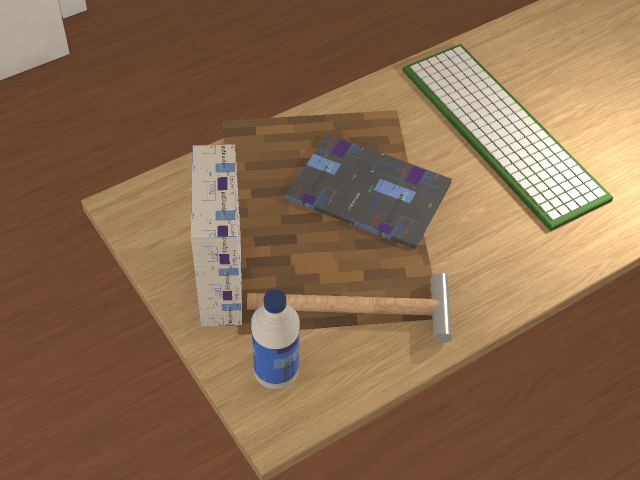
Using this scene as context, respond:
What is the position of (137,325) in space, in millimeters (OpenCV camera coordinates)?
(-423, 198, 2415)

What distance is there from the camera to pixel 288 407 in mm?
1480

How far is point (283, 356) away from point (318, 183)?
39.2 centimetres

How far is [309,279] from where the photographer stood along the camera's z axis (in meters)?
1.618

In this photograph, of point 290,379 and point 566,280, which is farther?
point 566,280

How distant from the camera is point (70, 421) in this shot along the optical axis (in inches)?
88.90

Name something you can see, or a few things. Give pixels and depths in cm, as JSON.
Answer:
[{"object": "book", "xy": [370, 190], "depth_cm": 172.1}, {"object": "hammer", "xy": [378, 305], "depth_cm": 156.2}]

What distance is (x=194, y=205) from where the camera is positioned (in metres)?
1.422

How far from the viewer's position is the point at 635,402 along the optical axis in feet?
7.614

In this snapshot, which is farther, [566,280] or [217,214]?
[566,280]

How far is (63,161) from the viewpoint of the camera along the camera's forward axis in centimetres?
272.3

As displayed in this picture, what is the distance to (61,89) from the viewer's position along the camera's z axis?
2888mm

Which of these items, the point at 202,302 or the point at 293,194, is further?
the point at 293,194

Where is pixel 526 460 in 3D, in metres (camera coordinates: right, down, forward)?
(0.441, 0.471, 2.227)

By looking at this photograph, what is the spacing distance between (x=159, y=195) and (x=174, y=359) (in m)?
0.732

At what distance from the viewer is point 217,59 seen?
297.9cm

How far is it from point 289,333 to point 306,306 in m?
0.164

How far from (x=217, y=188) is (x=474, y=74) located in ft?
2.168
